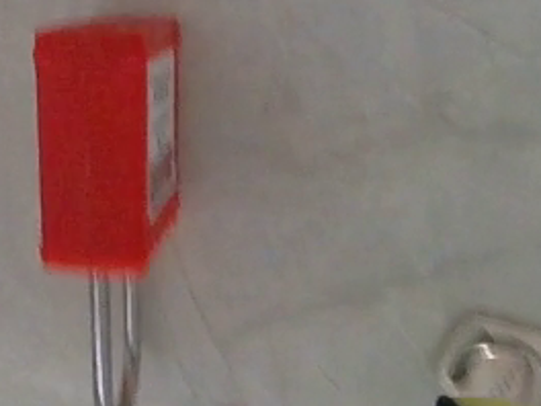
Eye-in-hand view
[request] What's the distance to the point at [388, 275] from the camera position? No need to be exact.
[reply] 0.19 m from the camera.
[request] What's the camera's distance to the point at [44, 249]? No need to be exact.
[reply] 0.15 m or so.
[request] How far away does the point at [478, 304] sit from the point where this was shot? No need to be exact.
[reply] Maybe 0.19 m.
